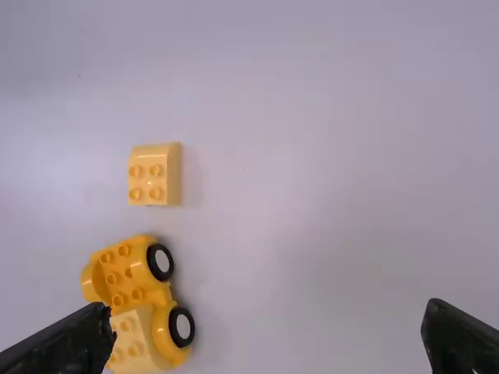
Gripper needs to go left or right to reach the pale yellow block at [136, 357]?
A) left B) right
A)
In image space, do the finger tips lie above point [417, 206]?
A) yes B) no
B)
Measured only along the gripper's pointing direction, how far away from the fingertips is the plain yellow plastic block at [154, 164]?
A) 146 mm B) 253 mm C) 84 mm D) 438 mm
A)
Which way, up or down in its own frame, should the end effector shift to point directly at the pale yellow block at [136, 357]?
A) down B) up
A)
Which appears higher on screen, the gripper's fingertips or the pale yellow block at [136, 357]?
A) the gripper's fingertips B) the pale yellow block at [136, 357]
A)
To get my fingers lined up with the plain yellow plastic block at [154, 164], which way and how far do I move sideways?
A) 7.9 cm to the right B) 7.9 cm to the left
B)
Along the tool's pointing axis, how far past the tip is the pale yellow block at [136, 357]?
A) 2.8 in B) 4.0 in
A)
